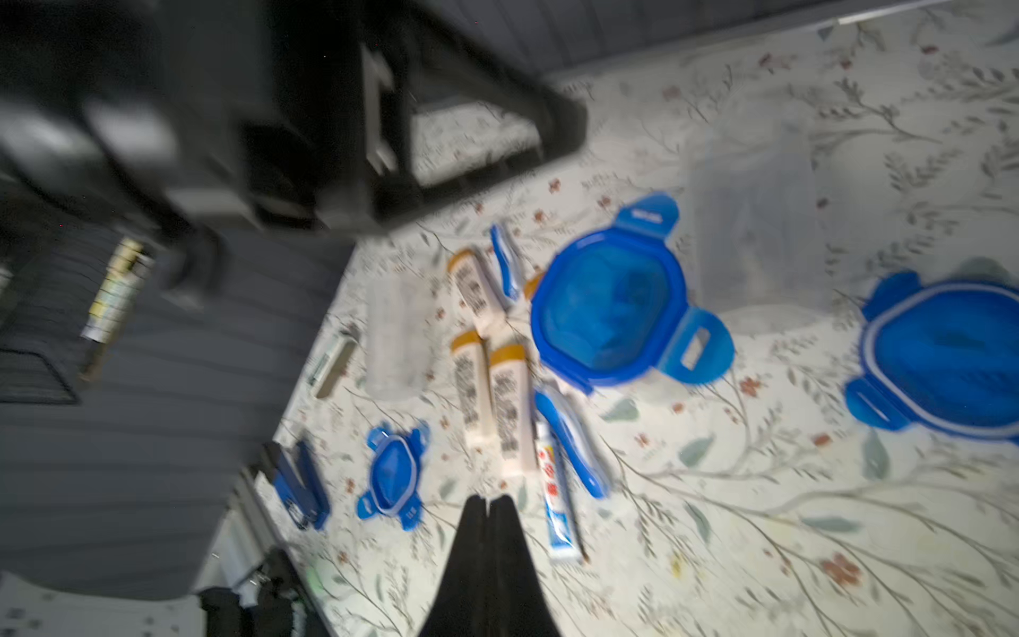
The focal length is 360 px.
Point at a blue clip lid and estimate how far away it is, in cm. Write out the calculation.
Pixel: (610, 308)
Edge pixels: (537, 346), (685, 286)
Size in the image = √((685 − 537)² + (346 − 286)²) = 160 px
True size ≈ 8.3 cm
Depth = focal length × true size ÷ size in the image = 360 × 8.3 ÷ 160 = 18.7 cm
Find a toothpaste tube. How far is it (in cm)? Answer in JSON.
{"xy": [564, 547], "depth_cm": 30.4}
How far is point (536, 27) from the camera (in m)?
0.483
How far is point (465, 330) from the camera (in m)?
0.454
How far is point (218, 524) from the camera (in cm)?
65.6
